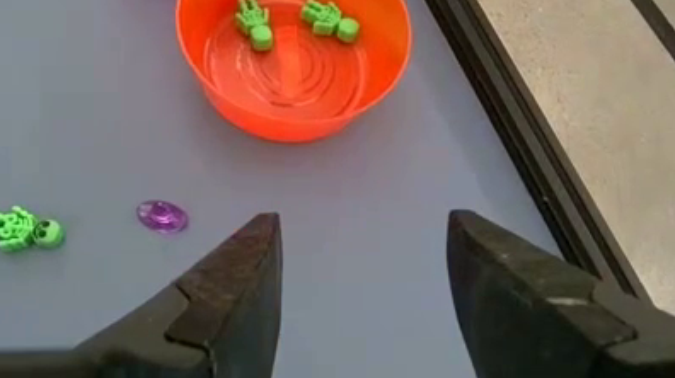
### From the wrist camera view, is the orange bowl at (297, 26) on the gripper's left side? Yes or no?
Yes.

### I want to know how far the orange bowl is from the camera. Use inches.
12.8 inches.

